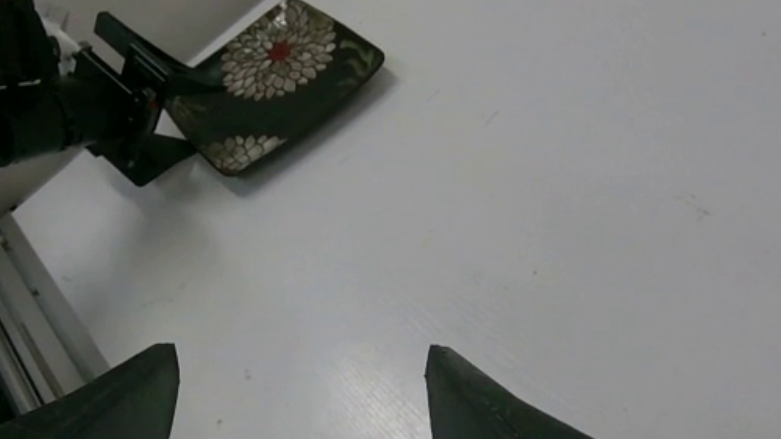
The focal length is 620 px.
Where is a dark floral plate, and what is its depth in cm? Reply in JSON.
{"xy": [294, 67], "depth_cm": 63.2}
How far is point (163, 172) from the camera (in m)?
0.59
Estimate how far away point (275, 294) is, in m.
0.50
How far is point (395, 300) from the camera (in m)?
0.46
